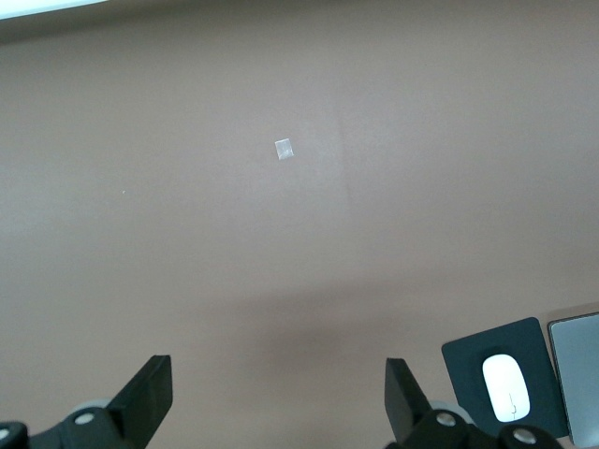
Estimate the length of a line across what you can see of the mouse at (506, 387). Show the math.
Actual size ≈ 5.8 cm
Edge pixels: (489, 392), (524, 382)
Apparent size = sqrt((524 - 489)^2 + (392 - 382)^2) = 36 px
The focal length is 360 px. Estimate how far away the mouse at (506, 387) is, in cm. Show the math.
Distance from the camera = focal length * actual size / apparent size = 360 * 5.8 / 36 = 58.0 cm
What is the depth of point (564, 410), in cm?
58.1
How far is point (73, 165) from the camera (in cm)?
60.7
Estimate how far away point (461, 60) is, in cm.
56.3
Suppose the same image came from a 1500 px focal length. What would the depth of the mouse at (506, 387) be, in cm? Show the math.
Distance from the camera = focal length * actual size / apparent size = 1500 * 5.8 / 36 = 241.7 cm
